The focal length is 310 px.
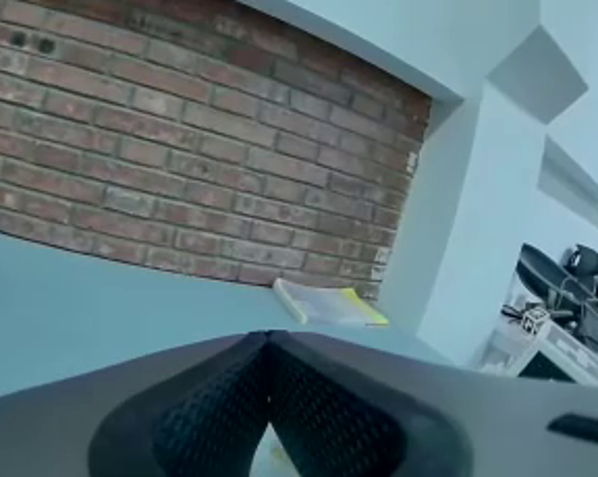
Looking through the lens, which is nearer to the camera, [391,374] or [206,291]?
[391,374]

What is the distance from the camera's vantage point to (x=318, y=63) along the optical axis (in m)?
0.74

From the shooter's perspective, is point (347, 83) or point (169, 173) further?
point (347, 83)

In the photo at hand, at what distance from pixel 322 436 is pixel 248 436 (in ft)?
0.10

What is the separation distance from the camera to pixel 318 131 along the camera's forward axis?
2.597ft

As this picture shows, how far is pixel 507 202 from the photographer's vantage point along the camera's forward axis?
2.992ft

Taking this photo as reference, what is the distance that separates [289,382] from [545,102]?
1192mm

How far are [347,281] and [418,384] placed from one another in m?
0.90

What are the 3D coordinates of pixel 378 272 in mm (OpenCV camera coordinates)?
(256, 113, 1017)

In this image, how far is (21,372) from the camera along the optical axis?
0.29 meters

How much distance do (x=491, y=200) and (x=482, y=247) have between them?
14.5 centimetres

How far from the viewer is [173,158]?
25.99 inches

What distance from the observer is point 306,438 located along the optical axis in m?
0.10

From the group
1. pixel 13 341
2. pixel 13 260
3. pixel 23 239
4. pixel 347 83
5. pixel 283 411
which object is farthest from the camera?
pixel 347 83

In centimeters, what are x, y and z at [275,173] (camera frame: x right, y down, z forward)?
(-5.9, -16.4, 77.4)

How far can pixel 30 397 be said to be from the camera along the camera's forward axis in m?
0.06

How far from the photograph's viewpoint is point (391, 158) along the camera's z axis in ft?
3.00

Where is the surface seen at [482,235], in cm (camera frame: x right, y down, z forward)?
(55.1, 0.5, 89.5)

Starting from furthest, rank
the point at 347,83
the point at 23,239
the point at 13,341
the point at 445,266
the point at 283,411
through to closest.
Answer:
the point at 445,266, the point at 347,83, the point at 23,239, the point at 13,341, the point at 283,411

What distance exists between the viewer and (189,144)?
0.67 metres

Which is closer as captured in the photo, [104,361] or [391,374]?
[391,374]

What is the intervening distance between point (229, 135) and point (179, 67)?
0.20 meters

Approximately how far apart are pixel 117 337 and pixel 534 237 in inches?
68.77
